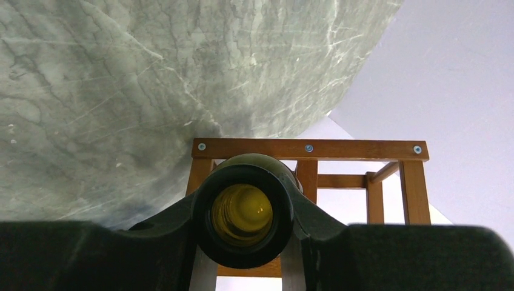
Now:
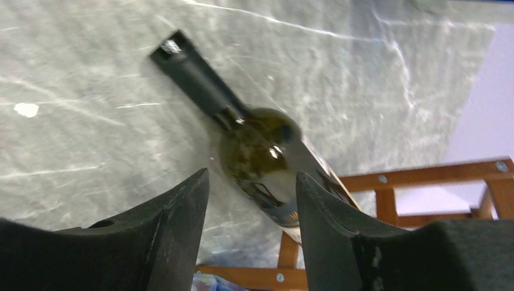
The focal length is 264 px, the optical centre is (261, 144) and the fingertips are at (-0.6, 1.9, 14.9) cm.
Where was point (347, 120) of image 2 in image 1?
[256, 65]
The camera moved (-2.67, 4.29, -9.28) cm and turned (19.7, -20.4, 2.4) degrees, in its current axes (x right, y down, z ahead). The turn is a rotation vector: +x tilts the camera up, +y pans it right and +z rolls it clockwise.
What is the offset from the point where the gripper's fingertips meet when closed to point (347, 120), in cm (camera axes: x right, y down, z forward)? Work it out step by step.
Same point in image 1: (256, 65)
Lens distortion: small
Without the rotation = (256, 65) rotated by (-19.7, 20.4, -2.4) degrees = (351, 155)
Disparity in y = 155 - 120 = 35 px
Pixels from centre = 155 - 144 = 11 px
Depth = (focal length * move down - pixels from centre * move ahead) / disparity = (264 * 4.29 - 11 * (-9.28)) / 35 = (1132.56 - (-102.08)) / 35 = 1234.64 / 35 = 35.3 cm
Right of the camera = (x - centre x) * depth / focal length = (347 - 261) * 35.3 / 264 = 11.5 cm
Down from the camera = (y - centre y) * depth / focal length = (120 - 144) * 35.3 / 264 = -3.2 cm
From the fingertips = (right, down, depth) - fingertips = (11.5, -3.2, 35.3) - (-0.6, 1.9, 14.9) = (12.1, -5.1, 20.4) cm
Would the fingertips close on that exact spot? no
